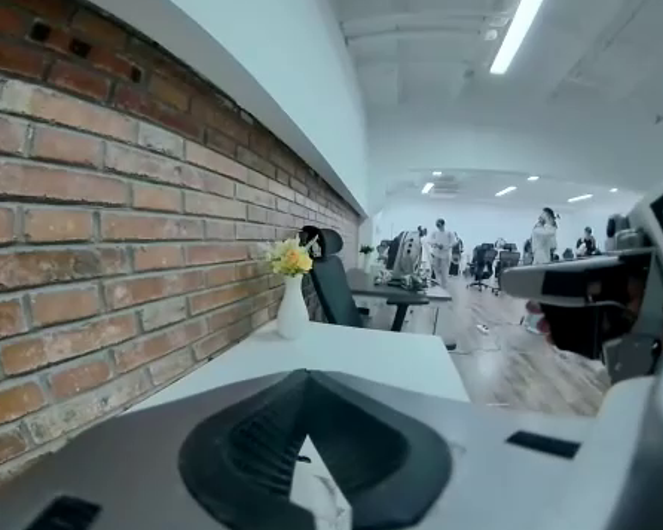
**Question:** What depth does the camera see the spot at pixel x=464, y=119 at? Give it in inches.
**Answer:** 112.6 inches

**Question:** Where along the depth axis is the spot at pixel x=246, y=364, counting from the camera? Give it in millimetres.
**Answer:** 521 millimetres

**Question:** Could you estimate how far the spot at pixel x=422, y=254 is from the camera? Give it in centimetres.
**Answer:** 171.9 centimetres

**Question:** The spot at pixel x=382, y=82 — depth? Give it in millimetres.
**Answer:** 2491 millimetres

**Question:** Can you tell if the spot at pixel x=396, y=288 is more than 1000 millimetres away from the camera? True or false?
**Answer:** true

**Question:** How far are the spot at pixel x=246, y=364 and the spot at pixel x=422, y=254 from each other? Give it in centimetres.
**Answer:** 155.3 centimetres

